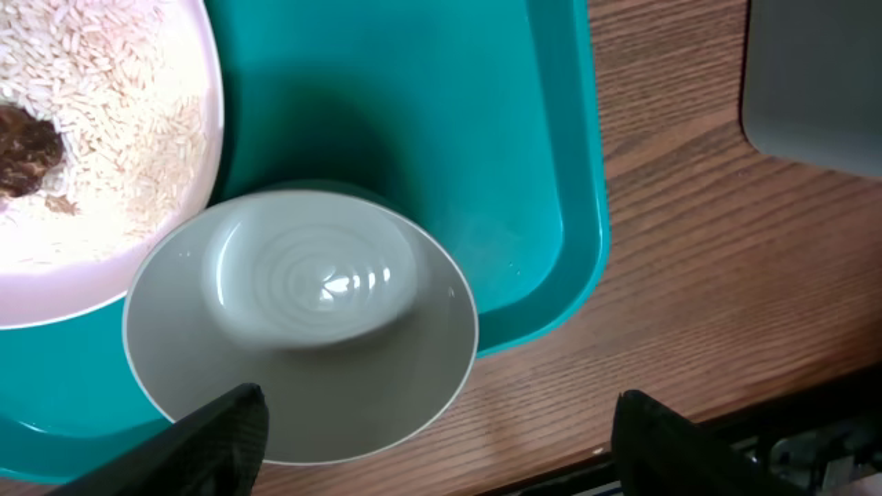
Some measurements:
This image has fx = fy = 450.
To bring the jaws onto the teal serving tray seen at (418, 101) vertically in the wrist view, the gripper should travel 48 mm up.
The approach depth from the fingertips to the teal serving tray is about 108 mm.
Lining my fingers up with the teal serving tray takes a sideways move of 9 mm to the left.
